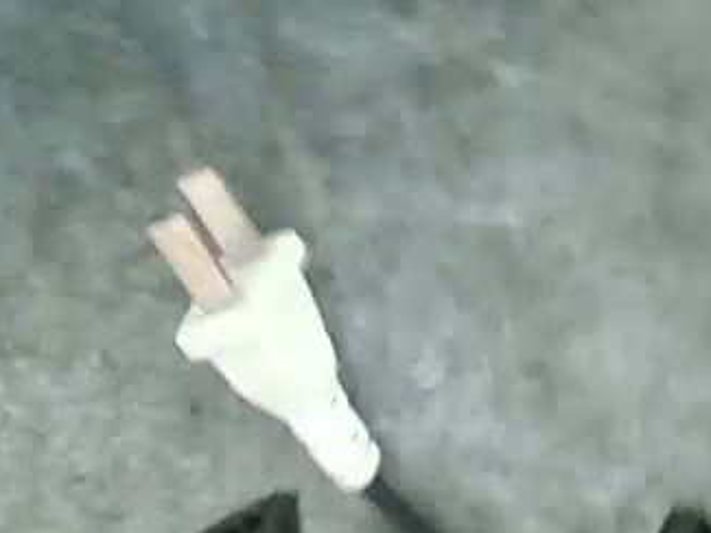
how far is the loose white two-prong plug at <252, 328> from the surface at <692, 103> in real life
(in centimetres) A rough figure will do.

Around 7 cm.

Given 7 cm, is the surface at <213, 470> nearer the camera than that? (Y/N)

N

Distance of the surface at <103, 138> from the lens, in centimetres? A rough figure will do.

It's roughly 14 cm from the lens.

